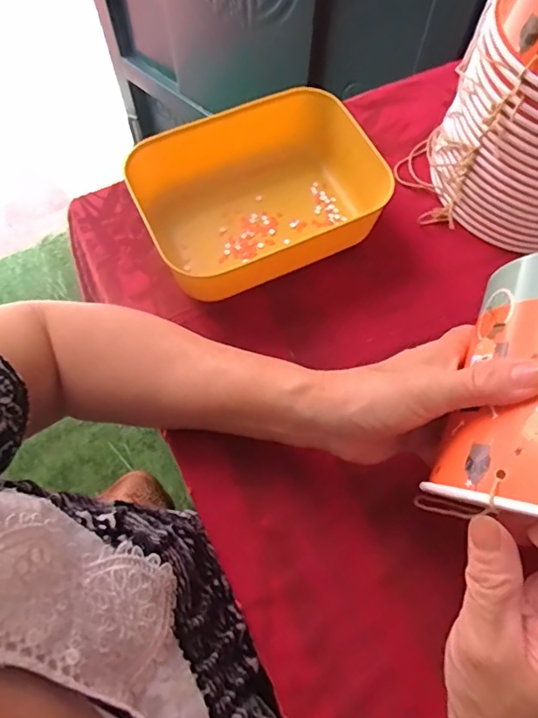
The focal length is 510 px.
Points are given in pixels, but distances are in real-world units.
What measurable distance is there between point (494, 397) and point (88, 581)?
0.734 feet

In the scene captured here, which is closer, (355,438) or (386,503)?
(355,438)

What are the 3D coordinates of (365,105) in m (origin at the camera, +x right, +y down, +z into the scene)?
(0.099, -0.260, 0.525)

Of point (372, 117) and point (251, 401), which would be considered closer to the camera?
point (251, 401)

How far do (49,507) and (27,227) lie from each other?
1564mm

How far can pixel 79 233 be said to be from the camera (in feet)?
1.495

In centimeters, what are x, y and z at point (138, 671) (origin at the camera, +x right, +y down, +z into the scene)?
(-6.7, 16.1, 26.5)

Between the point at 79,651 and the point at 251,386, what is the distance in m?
0.159

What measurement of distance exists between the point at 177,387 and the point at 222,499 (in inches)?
3.56

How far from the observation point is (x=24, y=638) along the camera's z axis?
217mm

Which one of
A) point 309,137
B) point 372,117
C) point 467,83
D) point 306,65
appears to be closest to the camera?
point 467,83

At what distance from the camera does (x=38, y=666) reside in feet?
0.710

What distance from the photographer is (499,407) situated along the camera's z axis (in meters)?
0.258

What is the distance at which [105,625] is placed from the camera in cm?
25.5

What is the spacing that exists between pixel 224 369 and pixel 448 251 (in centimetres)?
24.1

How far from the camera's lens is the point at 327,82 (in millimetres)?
741

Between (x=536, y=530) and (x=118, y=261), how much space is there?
1.187 ft

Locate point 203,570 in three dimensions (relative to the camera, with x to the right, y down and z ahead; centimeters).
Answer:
(-5.3, 17.2, 41.8)

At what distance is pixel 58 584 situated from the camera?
24.4 cm

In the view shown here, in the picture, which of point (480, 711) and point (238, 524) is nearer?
point (480, 711)

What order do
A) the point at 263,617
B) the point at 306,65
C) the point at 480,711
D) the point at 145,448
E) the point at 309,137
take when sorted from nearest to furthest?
the point at 480,711 < the point at 263,617 < the point at 309,137 < the point at 306,65 < the point at 145,448

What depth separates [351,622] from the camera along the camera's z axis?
328 mm

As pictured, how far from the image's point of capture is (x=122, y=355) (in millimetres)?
334
